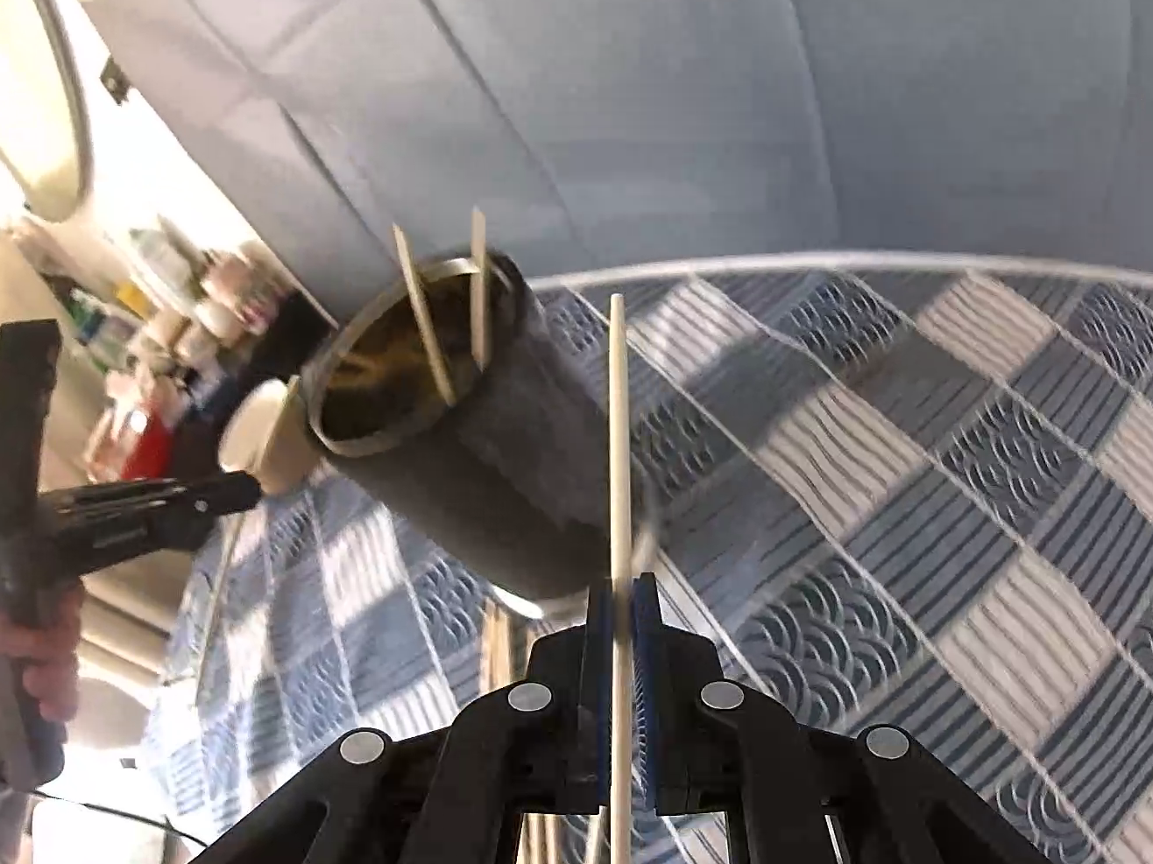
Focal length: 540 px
Operator: Set the gripper width for the dark cylindrical holder: how wide is it? Use a full sentence.
Robot: From the image, the width of the dark cylindrical holder is estimated at 8.9 cm.
Operator: what is distance of the dark cylindrical holder to the camera
Use a full sentence.
Robot: The distance from the camera to the dark cylindrical holder comes out to 19.2 cm.
